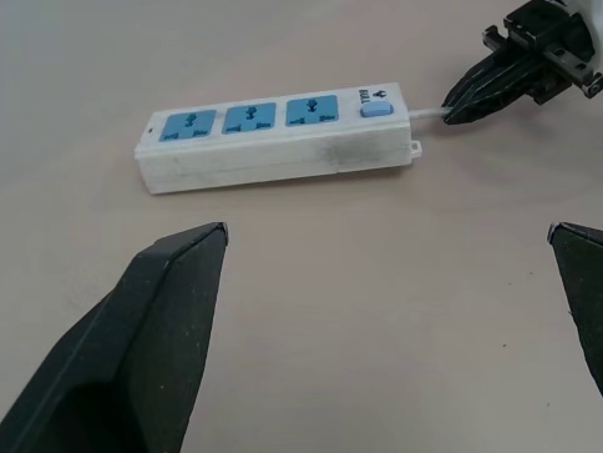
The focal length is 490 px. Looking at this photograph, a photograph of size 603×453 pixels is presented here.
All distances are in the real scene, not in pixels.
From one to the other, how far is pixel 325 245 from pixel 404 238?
0.047 m

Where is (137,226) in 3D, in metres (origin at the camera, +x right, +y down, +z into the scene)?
(-0.101, 0.000, 0.315)

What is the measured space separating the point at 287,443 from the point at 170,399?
15.4 centimetres

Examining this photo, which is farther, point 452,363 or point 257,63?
point 257,63

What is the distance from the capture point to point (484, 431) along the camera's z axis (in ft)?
0.686

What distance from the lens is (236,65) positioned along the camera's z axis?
1.524 feet

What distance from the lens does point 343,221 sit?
0.306 metres

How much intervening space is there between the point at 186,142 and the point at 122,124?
114mm

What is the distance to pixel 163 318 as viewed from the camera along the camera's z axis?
0.236 ft

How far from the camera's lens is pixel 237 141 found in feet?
1.026

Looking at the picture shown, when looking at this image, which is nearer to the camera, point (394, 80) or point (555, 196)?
point (555, 196)

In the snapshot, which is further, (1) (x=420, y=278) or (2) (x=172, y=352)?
(1) (x=420, y=278)

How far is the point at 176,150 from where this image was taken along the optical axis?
31.6 centimetres

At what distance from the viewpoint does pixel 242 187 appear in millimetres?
334

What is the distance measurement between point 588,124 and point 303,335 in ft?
0.946

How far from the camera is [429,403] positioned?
0.722 feet

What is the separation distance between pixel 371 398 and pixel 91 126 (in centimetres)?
31.1

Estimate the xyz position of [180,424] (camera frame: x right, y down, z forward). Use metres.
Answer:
(-0.018, 0.030, 0.078)

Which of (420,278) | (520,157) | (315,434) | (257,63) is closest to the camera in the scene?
(315,434)

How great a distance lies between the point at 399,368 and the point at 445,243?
0.089 metres

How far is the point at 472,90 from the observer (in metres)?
0.340

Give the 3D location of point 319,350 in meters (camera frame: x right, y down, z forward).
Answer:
(0.009, 0.060, 0.243)

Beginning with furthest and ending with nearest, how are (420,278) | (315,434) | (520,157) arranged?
(520,157) > (420,278) > (315,434)
